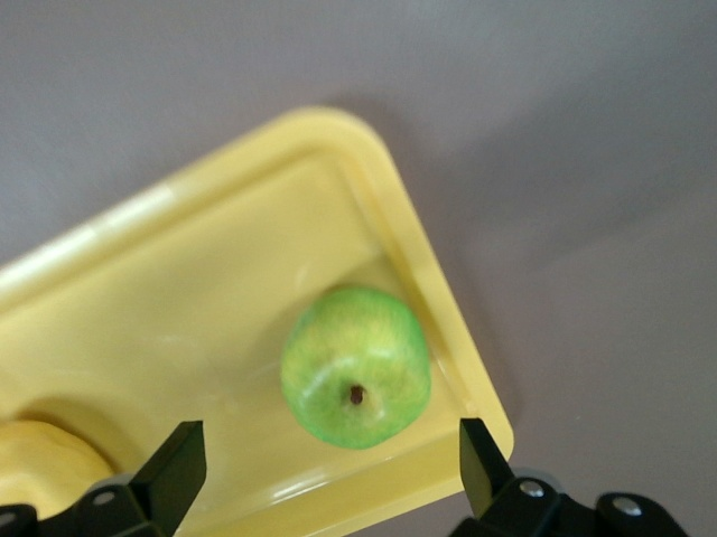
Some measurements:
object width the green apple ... 3.1 inches
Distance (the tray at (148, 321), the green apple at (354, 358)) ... 5.4 inches
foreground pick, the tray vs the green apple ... the green apple
